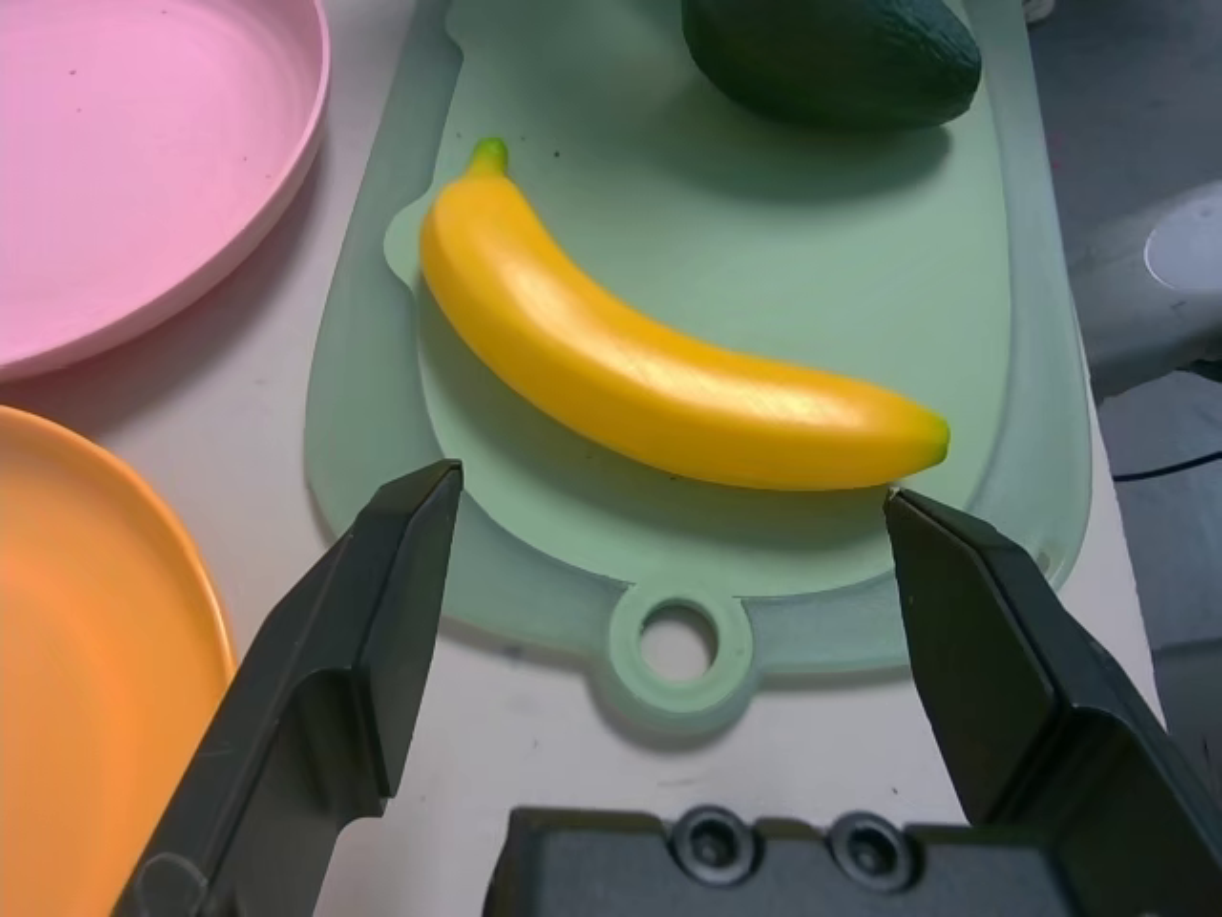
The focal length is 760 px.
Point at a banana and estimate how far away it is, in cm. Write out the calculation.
Position in the image: (669, 371)
Edge pixels: (426, 218), (860, 488)
Size in the image = √((860 − 426)² + (488 − 218)²) = 511 px
Actual size ≈ 13.5 cm
Distance = focal length × actual size / size in the image = 760 × 13.5 / 511 = 20.1 cm
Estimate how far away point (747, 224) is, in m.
0.237
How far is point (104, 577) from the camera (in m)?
0.187
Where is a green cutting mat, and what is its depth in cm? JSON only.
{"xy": [995, 287], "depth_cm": 22.6}
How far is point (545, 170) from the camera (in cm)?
24.6
